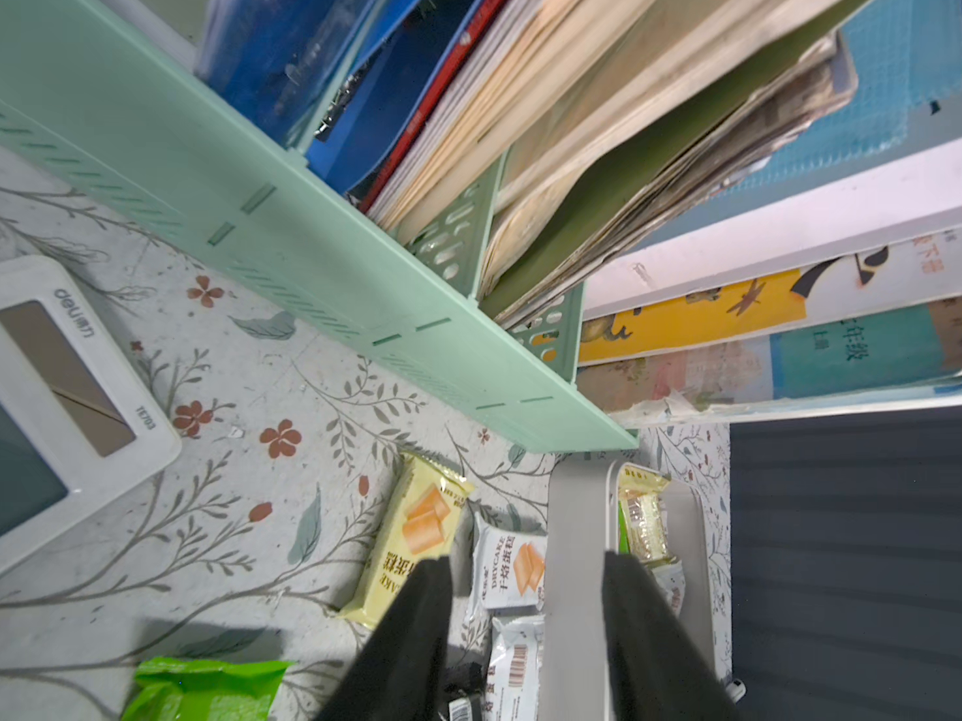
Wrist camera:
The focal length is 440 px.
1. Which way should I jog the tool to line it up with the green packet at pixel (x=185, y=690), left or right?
left
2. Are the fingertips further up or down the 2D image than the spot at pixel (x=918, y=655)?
up
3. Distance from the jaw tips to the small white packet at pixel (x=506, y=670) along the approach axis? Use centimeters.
8.6 cm
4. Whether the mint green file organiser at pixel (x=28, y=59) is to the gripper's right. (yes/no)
no
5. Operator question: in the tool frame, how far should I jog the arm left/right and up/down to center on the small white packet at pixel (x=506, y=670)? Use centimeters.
left 0.8 cm, down 20.3 cm
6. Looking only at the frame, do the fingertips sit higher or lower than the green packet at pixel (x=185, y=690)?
higher
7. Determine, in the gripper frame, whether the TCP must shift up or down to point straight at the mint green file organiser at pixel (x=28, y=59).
up
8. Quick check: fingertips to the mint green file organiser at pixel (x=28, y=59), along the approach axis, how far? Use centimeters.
7.4 cm
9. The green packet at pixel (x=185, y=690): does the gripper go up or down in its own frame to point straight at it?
down
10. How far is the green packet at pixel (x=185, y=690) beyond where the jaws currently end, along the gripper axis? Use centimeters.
2.0 cm
